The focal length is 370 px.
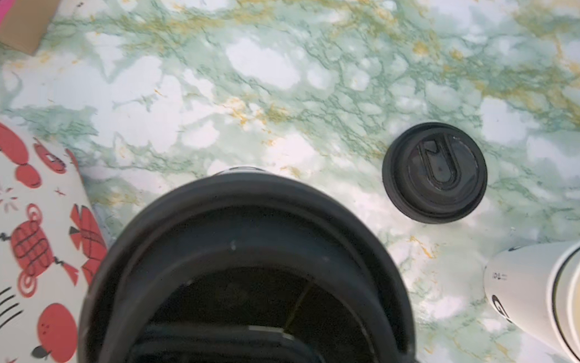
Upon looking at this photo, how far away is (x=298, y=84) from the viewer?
0.390 m

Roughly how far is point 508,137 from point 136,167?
37.2cm

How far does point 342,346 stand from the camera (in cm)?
8.6

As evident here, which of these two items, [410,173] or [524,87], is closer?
[410,173]

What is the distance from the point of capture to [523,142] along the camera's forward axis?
38.4 centimetres

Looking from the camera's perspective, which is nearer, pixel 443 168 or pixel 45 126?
pixel 443 168

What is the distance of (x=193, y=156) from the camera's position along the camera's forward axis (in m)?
0.381

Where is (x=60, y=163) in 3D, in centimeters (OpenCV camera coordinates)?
(-21.2, -1.5, 31.8)

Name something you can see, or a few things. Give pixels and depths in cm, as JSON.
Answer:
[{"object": "loose black lid", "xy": [434, 172], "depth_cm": 35.3}]

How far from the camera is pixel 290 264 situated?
7.9 centimetres

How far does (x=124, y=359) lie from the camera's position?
0.076m

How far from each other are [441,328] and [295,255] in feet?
1.097

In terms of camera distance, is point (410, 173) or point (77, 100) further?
point (77, 100)

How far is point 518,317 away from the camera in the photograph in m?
0.322

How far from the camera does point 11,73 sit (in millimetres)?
390

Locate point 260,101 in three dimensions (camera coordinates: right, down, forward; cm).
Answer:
(-3.2, -8.0, 38.8)

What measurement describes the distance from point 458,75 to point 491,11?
7.3cm

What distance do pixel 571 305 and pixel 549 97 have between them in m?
0.222
